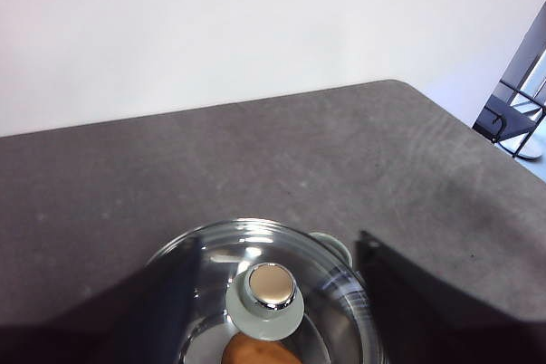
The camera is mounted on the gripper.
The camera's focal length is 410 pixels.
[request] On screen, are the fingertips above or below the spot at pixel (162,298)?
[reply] Above
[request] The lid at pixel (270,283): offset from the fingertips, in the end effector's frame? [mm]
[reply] Left by 8 mm / down by 149 mm / forward by 179 mm
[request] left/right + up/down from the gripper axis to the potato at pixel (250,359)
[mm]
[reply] Left by 27 mm / down by 222 mm
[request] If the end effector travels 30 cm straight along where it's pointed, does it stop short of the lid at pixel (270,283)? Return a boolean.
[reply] False
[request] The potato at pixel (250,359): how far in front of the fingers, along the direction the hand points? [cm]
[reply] 17.0 cm
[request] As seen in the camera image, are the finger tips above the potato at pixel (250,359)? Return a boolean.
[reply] True
